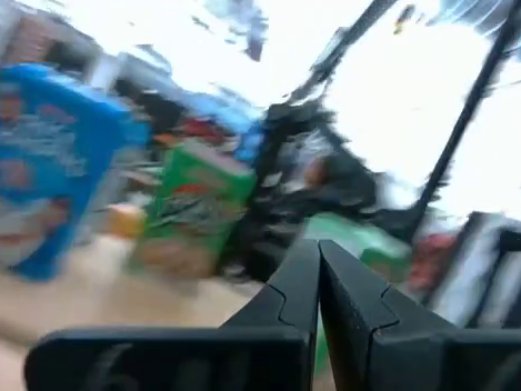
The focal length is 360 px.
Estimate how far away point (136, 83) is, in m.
2.975
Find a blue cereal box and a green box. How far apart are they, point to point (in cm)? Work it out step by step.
Blue cereal box: pixel (58, 133), depth ≈ 22.5 cm
Green box: pixel (196, 208), depth ≈ 31.3 cm
Offset across the image ≈ 8.2 cm
Depth offset = 31.3 − 22.5 = 8.8 cm
Total distance = √(offset across the image² + depth offset²) = √(8.2² + 8.8²) = 12.0 cm
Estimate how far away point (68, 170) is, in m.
0.230
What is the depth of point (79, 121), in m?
0.226
